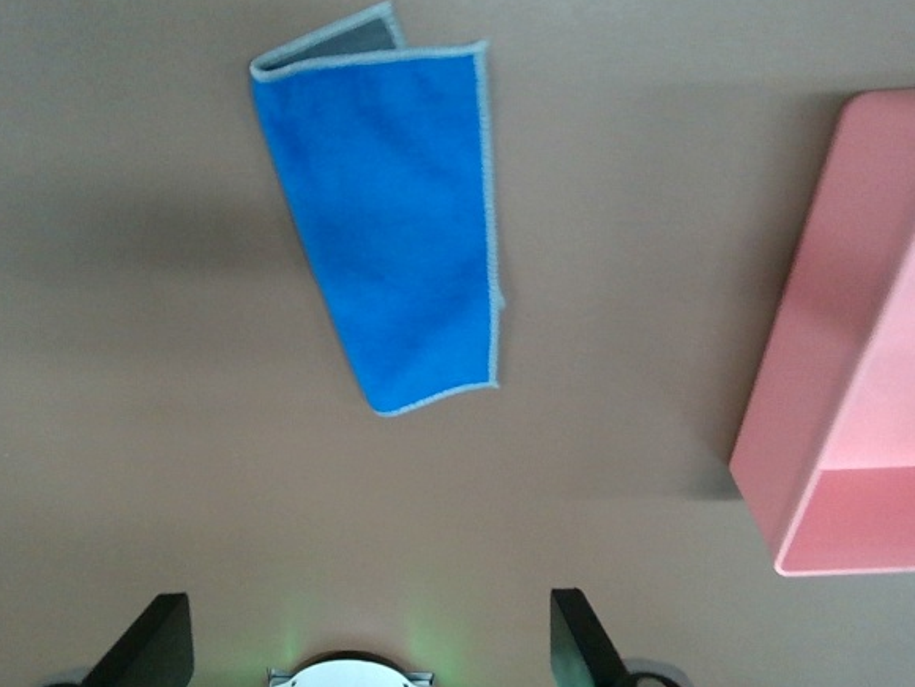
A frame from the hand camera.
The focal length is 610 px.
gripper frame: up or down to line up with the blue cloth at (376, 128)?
up
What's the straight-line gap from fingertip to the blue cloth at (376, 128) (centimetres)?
about 28.8 cm
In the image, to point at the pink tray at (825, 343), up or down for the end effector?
up
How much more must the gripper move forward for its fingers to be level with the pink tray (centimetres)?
about 21.9 cm
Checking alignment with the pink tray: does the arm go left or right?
right
